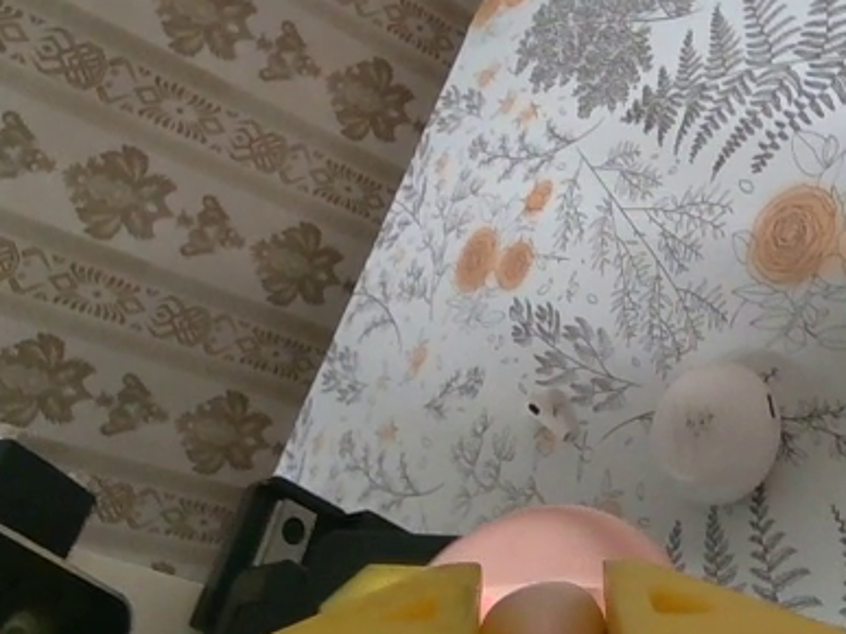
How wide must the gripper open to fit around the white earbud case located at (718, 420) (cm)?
about 4.5cm

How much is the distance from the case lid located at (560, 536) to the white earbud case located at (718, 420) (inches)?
about 6.9in

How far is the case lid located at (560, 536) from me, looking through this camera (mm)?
about 120mm

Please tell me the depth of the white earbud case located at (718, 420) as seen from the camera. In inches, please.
about 11.2in

